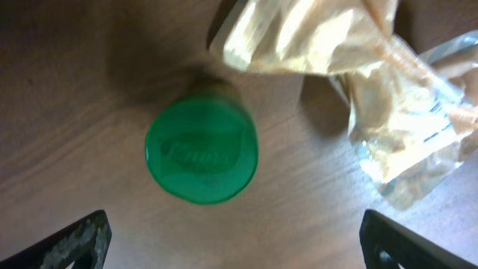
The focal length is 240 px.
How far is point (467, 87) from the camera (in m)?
0.158
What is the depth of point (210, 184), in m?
0.144
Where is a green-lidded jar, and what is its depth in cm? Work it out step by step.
Pixel: (202, 149)
Edges: (173, 103), (234, 195)
Size in the image = sqrt((234 - 173)^2 + (195 - 103)^2) = 110 px
Real size ≈ 6.4 cm
Distance from the camera = focal length * real size / size in the image = 240 * 6.4 / 110 = 14.0 cm
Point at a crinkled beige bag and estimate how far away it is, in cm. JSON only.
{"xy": [323, 37], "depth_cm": 16.0}
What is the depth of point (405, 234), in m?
0.071
